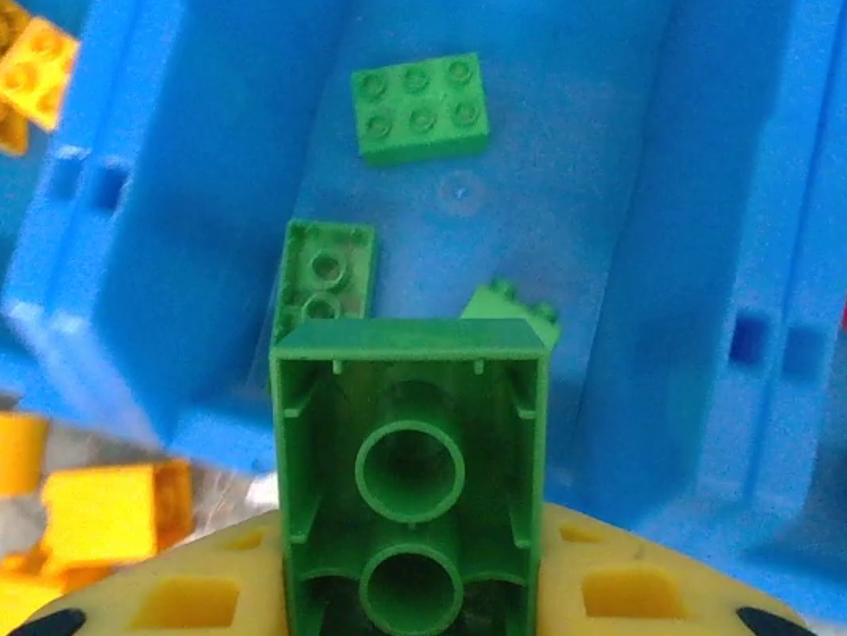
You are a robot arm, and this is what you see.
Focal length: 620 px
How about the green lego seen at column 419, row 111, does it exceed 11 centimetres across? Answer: nope
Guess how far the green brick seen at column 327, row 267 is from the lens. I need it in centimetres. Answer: 22.6
